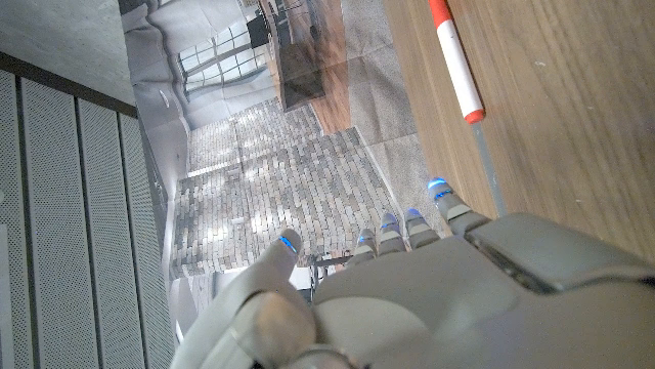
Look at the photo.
Relative to the camera, the surface at x=242, y=132 sits at a depth of 65.5 cm.
Looking at the surface at x=142, y=93 and the marker at x=456, y=62, the camera sits closer to the marker at x=456, y=62.
The distance from the camera to the surface at x=272, y=136 is 63.0 cm.
Measured from the camera, the surface at x=238, y=76 is 66.3 cm away.
Of the surface at x=551, y=124 and the surface at x=200, y=204, the one nearer the lens is the surface at x=551, y=124.
Relative to the camera, the surface at x=543, y=35 sits at a depth of 14.0 cm.
Taking depth into account, the surface at x=142, y=93 and the marker at x=456, y=62 are 91.9 cm apart.
